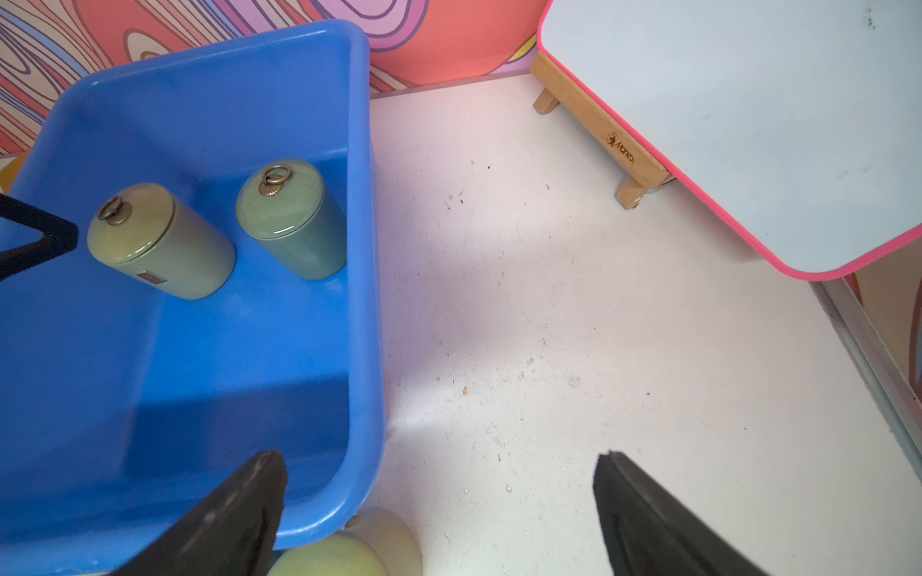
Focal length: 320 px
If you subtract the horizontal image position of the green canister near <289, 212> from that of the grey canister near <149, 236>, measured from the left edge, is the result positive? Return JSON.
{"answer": "no"}
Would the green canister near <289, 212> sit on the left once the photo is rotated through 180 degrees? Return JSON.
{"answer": "no"}
